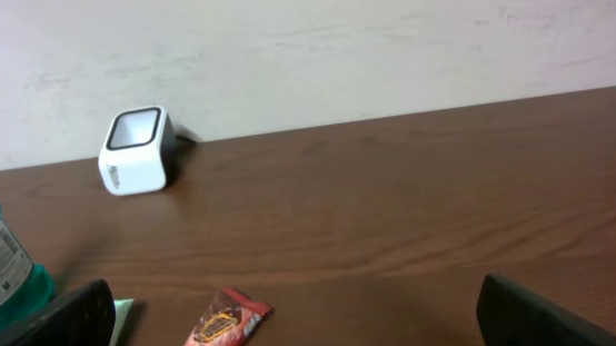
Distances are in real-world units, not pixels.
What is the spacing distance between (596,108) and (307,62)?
0.432 m

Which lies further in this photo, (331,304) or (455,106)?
(455,106)

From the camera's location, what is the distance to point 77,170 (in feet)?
1.932

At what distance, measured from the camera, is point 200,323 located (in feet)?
0.891

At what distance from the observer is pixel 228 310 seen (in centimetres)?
28.2

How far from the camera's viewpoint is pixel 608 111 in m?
0.538

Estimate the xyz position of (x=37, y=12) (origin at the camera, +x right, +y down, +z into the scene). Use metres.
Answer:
(-0.397, -0.235, 0.511)

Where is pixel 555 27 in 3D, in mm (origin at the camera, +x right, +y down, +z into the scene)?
(370, -218, 560)

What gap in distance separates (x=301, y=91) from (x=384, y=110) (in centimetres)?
14.1

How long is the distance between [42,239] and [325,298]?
1.213 feet

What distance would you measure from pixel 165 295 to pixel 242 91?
356mm

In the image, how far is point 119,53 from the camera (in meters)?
0.544

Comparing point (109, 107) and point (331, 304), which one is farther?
point (109, 107)

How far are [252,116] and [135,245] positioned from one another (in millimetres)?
291

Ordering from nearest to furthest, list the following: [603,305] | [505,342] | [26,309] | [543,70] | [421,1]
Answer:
[505,342], [603,305], [26,309], [421,1], [543,70]

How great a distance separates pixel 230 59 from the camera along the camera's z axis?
557 millimetres

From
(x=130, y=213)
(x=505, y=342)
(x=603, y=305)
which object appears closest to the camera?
(x=505, y=342)

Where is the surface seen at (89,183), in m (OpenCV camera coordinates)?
(-0.343, 0.016, 0.548)

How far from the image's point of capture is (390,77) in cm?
58.4

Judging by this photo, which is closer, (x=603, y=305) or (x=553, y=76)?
(x=603, y=305)

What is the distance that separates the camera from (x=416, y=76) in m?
0.585

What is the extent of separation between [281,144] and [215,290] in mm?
301

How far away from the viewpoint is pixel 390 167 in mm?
476
